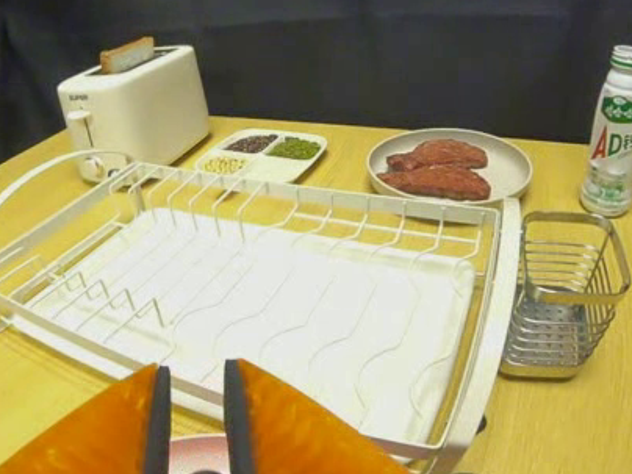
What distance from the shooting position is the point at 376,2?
0.70 meters

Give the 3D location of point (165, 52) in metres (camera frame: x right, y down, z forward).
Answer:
(-0.218, -0.314, 0.691)

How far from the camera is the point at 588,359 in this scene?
333mm

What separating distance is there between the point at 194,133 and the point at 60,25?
48.7cm

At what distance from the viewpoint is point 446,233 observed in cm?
49.6

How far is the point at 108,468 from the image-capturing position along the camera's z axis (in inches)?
3.46

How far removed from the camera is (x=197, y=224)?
0.55m

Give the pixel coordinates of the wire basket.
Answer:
(565,293)

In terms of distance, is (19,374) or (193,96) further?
(193,96)

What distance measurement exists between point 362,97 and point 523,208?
14.80 inches

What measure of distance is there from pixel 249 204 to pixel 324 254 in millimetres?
146

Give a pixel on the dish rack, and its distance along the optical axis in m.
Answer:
[262,293], 0.437 m

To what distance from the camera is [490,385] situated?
0.677ft

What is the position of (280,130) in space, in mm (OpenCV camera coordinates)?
(-53, -193, 800)

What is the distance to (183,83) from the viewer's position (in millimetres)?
689

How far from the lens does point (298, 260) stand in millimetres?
478

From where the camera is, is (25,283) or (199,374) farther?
(25,283)

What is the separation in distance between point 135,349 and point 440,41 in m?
0.63

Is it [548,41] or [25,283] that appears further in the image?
[548,41]
